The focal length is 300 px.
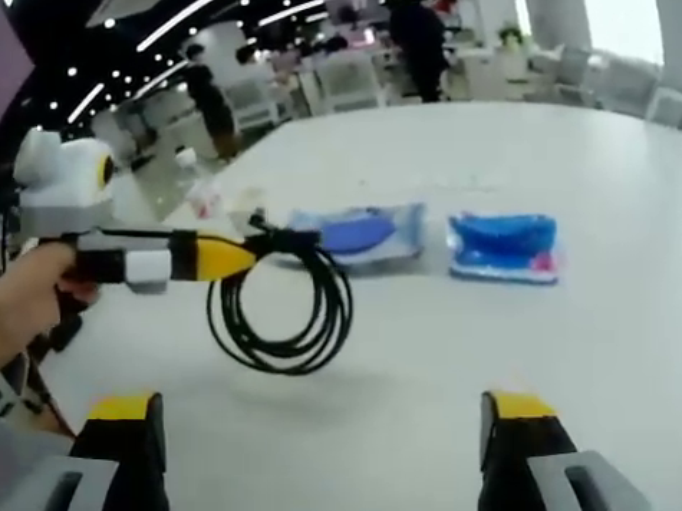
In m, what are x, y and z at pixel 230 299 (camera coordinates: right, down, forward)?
(-0.086, 0.034, 0.226)

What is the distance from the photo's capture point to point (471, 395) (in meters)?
0.214

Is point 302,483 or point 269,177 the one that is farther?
point 269,177

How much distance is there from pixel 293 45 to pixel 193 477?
3.818 metres

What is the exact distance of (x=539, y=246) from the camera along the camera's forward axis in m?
0.292

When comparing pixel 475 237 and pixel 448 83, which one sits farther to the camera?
pixel 448 83

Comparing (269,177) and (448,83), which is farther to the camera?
(448,83)

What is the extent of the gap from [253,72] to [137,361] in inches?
118.64

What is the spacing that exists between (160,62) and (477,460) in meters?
6.090

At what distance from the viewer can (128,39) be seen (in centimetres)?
306.1

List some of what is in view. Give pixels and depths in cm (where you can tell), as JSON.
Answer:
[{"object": "white table", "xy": [629, 356]}, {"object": "cable", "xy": [285, 310]}, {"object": "smaller blue pack", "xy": [503, 244], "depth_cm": 30.8}, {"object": "blue lid", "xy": [356, 234], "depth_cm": 40.0}]

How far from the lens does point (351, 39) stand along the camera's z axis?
2652mm

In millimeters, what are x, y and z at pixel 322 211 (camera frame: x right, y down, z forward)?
(-30, -73, 501)

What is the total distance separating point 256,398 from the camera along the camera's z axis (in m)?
0.259

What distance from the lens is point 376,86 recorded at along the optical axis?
218.0cm

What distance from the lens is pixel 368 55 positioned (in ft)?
6.665

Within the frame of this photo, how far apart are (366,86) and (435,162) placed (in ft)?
6.709

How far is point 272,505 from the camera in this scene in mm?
174
